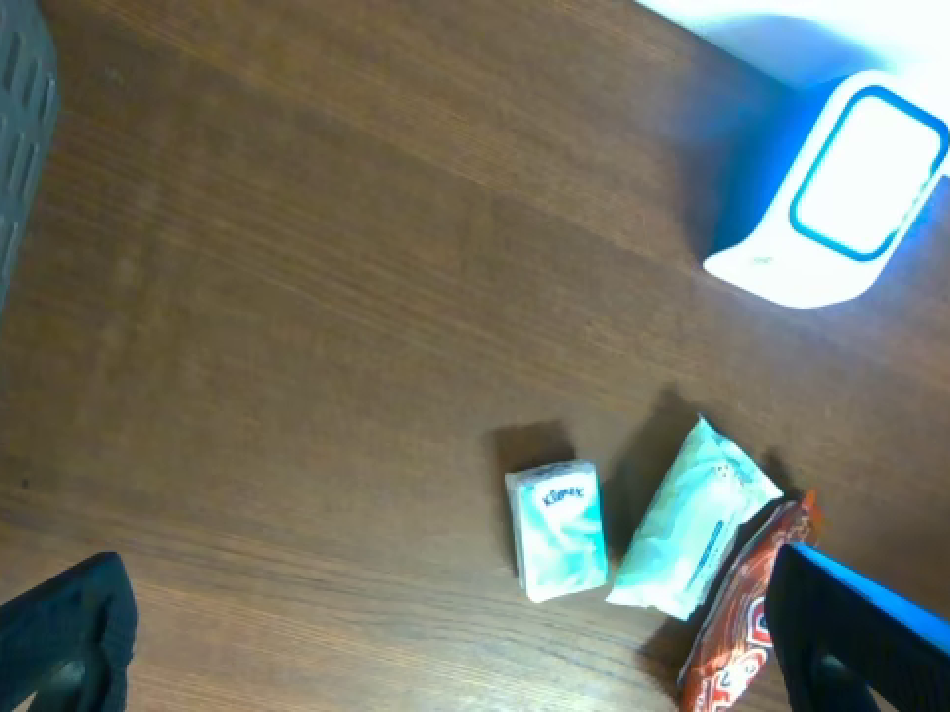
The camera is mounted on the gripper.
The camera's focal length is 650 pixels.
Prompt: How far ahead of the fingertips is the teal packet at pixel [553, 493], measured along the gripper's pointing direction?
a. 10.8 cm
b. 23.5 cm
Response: b. 23.5 cm

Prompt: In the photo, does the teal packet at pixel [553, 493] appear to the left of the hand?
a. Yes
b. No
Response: b. No

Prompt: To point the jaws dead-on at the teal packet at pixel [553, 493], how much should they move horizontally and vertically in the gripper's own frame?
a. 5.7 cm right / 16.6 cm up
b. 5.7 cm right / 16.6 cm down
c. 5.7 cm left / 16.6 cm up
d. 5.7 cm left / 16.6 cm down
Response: b. 5.7 cm right / 16.6 cm down

